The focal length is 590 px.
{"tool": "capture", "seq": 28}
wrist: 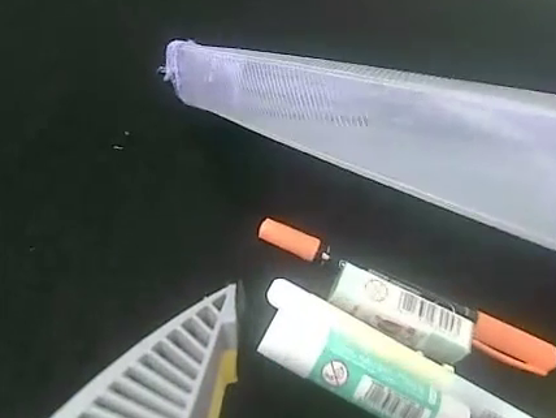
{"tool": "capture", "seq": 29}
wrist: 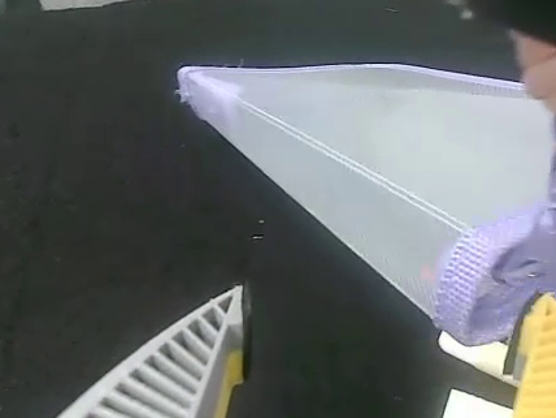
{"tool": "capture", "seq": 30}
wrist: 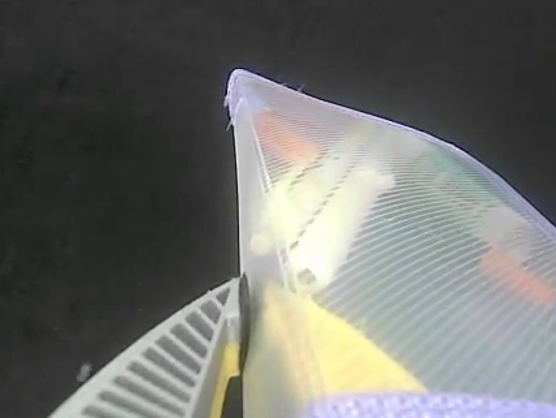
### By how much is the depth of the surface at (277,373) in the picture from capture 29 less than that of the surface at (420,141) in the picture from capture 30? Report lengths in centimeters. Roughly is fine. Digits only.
4

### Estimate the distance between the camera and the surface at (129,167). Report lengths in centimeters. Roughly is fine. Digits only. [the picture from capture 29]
31

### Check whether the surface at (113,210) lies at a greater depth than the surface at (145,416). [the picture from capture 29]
Yes

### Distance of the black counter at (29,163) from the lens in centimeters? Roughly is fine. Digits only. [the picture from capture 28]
27

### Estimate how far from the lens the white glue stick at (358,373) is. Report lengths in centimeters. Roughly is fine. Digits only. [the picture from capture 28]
20

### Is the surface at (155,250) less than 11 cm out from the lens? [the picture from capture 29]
No

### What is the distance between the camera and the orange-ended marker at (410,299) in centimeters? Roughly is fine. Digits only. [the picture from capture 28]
23

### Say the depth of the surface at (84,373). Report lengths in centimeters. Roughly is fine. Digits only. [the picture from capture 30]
26

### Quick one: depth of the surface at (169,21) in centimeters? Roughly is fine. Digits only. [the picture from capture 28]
33

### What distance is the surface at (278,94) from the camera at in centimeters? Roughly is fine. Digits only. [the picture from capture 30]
26

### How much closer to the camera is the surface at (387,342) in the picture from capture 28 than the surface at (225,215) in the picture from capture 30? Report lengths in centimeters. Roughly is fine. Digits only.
6

